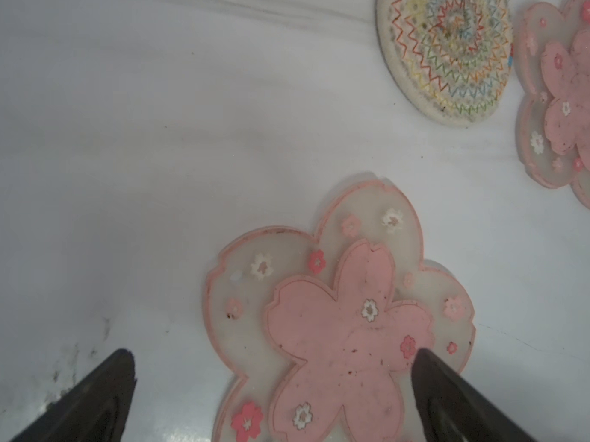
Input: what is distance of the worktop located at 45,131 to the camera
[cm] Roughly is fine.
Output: Around 10 cm.
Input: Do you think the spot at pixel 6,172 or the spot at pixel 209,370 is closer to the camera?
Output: the spot at pixel 6,172
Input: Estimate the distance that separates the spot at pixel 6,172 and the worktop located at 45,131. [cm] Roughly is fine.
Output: That's roughly 2 cm.
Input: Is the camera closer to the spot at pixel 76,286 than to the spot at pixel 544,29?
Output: Yep
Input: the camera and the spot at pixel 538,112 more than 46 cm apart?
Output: Nope
